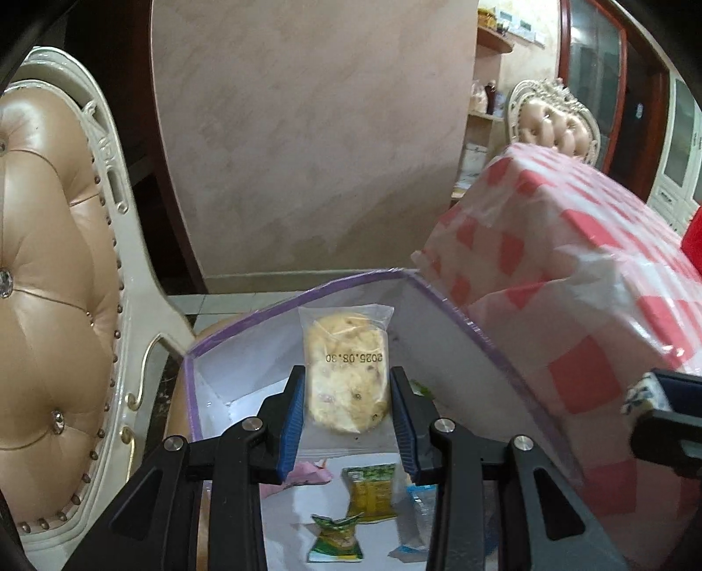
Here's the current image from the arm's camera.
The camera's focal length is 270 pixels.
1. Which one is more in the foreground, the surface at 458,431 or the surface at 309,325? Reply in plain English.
Going with the surface at 458,431.
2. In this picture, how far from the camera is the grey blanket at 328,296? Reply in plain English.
I don't see the grey blanket anywhere in the frame.
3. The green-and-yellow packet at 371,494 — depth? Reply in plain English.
Estimated at 8.4 inches.
